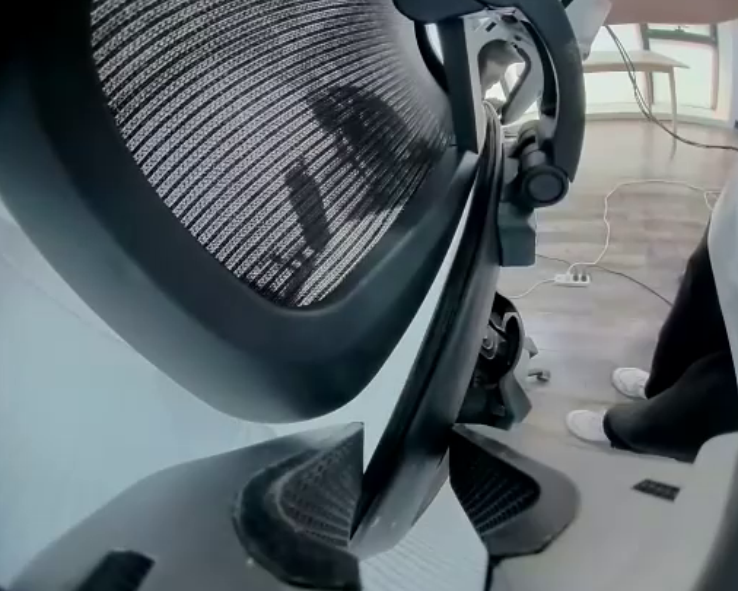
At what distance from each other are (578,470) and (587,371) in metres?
0.430

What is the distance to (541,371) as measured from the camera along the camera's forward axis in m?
0.771

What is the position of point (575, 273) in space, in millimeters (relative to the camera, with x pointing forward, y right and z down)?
(859, 1072, -144)

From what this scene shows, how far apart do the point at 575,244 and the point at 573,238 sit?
52 millimetres

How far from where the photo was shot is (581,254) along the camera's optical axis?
34.93 inches

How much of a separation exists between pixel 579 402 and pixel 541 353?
0.925ft

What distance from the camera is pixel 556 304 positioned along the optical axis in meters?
0.872

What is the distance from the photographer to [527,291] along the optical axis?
3.335 feet

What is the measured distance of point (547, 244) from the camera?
3.481ft

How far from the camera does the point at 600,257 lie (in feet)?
2.645

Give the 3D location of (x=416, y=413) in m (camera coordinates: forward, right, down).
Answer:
(0.082, 0.019, 0.049)

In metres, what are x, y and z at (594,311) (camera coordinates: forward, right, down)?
(0.723, 1.064, 0.052)

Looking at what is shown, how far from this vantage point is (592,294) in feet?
2.498

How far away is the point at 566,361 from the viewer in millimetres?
719

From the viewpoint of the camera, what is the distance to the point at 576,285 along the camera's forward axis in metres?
0.835

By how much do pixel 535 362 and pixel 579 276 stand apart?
532 millimetres
